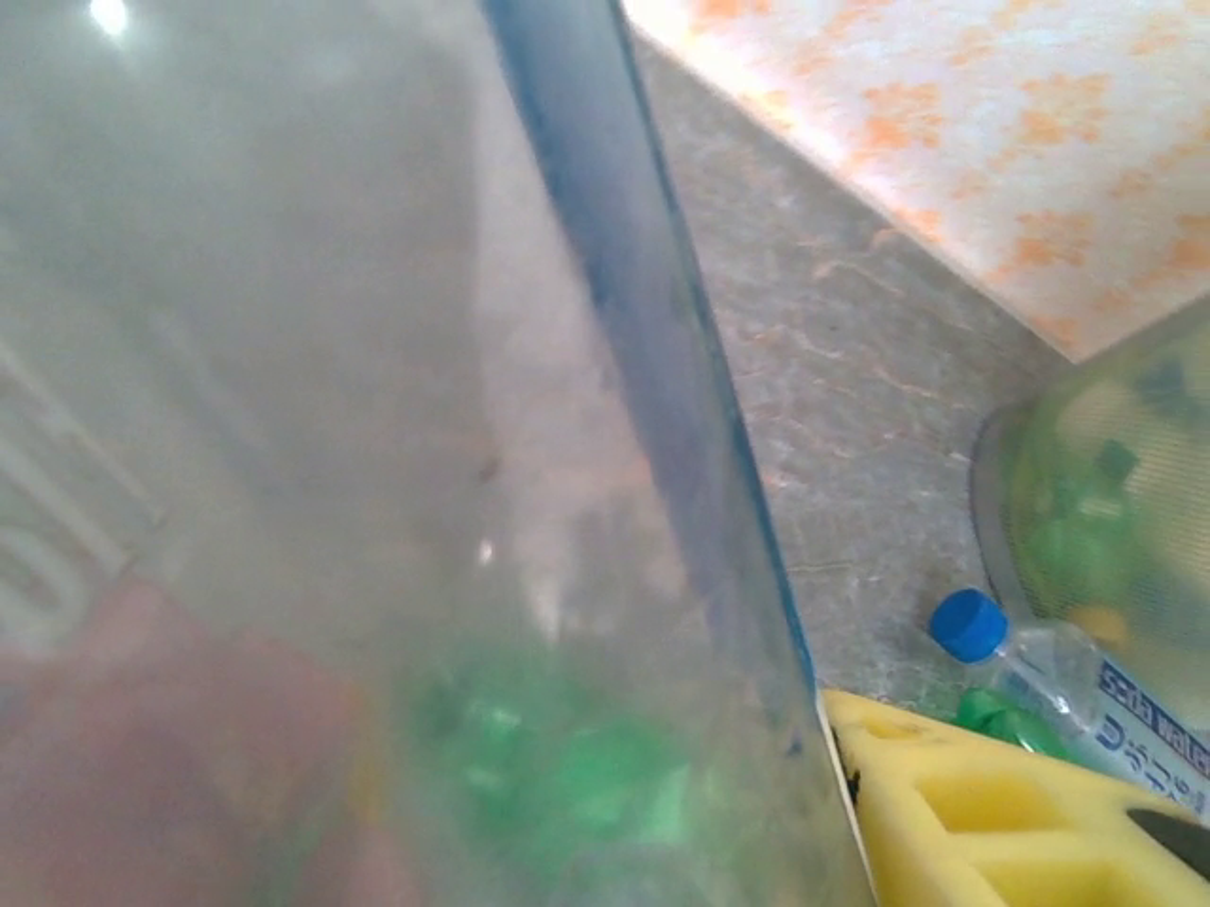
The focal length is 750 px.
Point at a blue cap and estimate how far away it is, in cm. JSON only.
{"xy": [968, 624], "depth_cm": 34.6}
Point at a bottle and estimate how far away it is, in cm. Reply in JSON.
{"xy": [1044, 666], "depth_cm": 34.3}
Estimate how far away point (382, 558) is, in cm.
28.3
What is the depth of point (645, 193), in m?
0.421
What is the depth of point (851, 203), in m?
0.495
